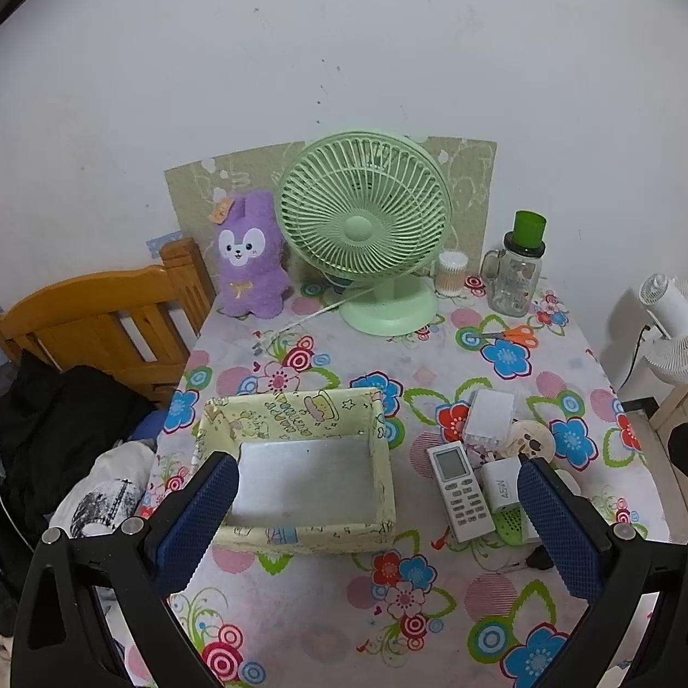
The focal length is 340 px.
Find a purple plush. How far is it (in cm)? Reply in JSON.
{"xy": [248, 260], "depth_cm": 52.2}
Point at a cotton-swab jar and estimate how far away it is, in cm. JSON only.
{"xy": [451, 273], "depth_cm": 58.4}
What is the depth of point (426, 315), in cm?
57.1
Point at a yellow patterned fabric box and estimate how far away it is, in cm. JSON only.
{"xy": [293, 412], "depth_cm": 36.7}
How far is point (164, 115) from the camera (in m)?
0.379
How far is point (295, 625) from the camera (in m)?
0.262
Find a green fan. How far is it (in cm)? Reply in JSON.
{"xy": [363, 223], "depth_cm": 36.3}
